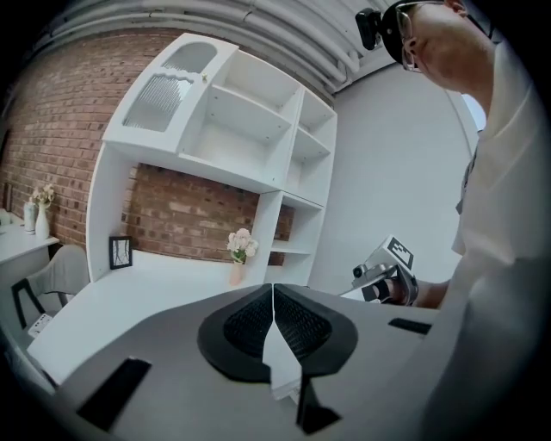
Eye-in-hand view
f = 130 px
In this image, pixel (x=374, y=136) is behind pixel (x=197, y=274) by roughly 143 millimeters.
From the camera's viewpoint, the farther of pixel (x=358, y=287) and pixel (x=339, y=244) is pixel (x=339, y=244).
Between pixel (x=272, y=191) and pixel (x=363, y=244), the nearer to the camera turns out to be pixel (x=272, y=191).
distance from pixel (x=339, y=244) to pixel (x=197, y=274) is roughly 941 millimeters
Measured from the camera, pixel (x=327, y=188) is 683 millimeters away.
